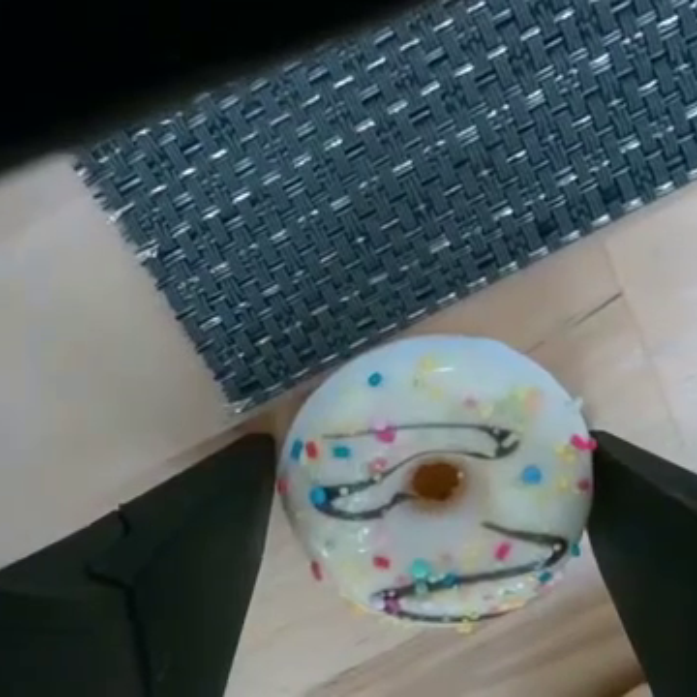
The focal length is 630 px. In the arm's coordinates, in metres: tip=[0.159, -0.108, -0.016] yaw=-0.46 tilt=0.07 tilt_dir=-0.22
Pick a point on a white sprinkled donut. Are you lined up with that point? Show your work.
White sprinkled donut: at (438, 506)
Where the gripper would land: (427, 463)
Gap right in the picture ≈ -0.002 m
Gap up in the picture ≈ 0.004 m
Picture right, in the arm's axes = (cos(yaw), sin(yaw)) = (cos(-0.46), sin(-0.46)) = (0.896, -0.444)
Picture up, in the arm's axes = (-sin(yaw), cos(yaw)) = (0.444, 0.896)
Move = gap right * picture right + gap up * picture up = -0.002 * (0.896, -0.444) + 0.004 * (0.444, 0.896) = (0.000, 0.004) m
Target = tip + move = (0.159, -0.108) + (0.000, 0.004) = (0.159, -0.104) m
Distance to move = sqrt(0.000^2 + 0.004^2) = 0.004 m
Lined up (within 0.02 m)? 0.004 < 0.02, so yes
